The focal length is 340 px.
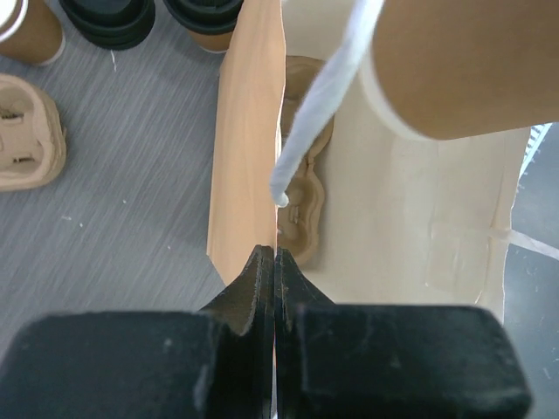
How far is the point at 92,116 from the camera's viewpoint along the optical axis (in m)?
0.383

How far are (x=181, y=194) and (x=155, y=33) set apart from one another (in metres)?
0.183

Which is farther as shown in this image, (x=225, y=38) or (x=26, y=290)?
(x=26, y=290)

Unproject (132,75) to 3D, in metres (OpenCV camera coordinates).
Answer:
(-0.167, -0.153, 0.384)

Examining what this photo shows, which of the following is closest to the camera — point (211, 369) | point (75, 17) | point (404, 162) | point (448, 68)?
point (211, 369)

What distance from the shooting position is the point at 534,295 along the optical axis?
458 mm

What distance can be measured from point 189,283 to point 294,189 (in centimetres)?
17.1

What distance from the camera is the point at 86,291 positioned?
0.396m

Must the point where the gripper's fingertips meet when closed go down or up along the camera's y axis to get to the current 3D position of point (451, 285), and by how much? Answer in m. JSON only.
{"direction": "down", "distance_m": 0.023}

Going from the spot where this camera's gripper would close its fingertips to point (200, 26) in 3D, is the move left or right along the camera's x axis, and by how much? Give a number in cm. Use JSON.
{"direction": "left", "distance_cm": 6.7}

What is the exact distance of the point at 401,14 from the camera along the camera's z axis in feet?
0.347

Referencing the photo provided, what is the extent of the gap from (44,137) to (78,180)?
7.5 cm

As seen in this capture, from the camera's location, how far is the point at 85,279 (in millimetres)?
395

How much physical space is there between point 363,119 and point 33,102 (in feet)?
1.017

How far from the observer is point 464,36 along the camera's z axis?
0.289ft

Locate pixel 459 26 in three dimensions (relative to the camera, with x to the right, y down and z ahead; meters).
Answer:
(0.047, -0.048, 0.088)

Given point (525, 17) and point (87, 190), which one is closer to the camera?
point (525, 17)

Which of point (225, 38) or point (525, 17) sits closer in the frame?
point (525, 17)

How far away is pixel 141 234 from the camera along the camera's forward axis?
1.305 ft

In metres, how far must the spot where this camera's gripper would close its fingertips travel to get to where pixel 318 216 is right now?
0.211

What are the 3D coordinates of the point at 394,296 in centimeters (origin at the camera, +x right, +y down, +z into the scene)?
(8.1, 6.1, 24.4)

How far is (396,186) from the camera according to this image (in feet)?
0.895

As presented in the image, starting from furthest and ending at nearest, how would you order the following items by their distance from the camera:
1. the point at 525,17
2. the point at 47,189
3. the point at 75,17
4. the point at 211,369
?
the point at 47,189 > the point at 75,17 > the point at 525,17 > the point at 211,369

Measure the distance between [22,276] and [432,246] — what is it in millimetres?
429

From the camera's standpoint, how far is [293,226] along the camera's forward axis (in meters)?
0.363

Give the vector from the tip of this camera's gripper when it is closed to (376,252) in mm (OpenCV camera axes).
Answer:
(83, 16, 135)

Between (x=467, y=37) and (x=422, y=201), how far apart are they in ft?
0.533
